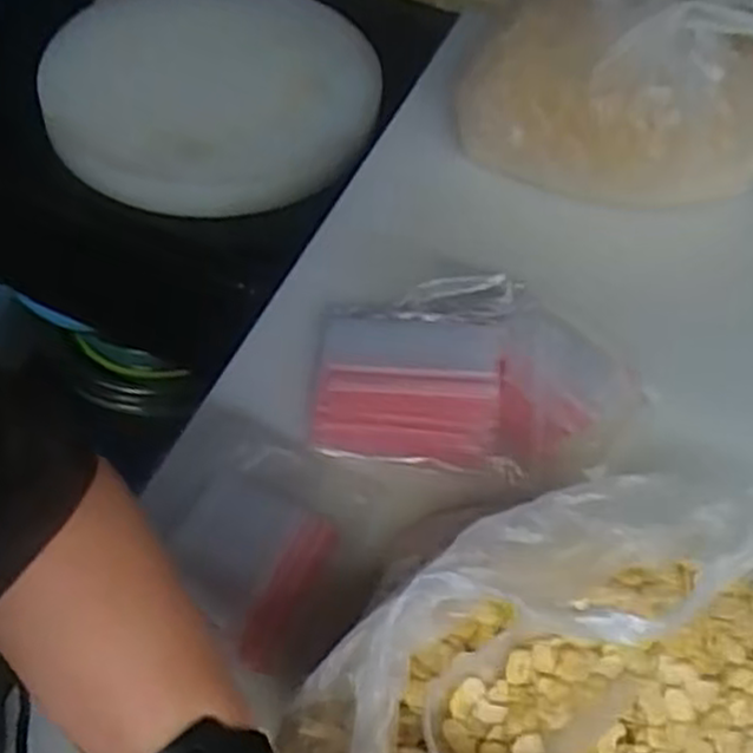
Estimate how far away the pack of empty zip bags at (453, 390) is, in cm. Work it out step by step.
Endpoints: (317, 351), (639, 401)
Physical size ≈ 26.6 cm
Size in pixels = √((639 - 317)² + (401 - 351)²) = 326 px
Focal length ≈ 880 px
Depth = focal length × physical size / size in pixels = 880 × 26.6 / 326 = 71.8 cm
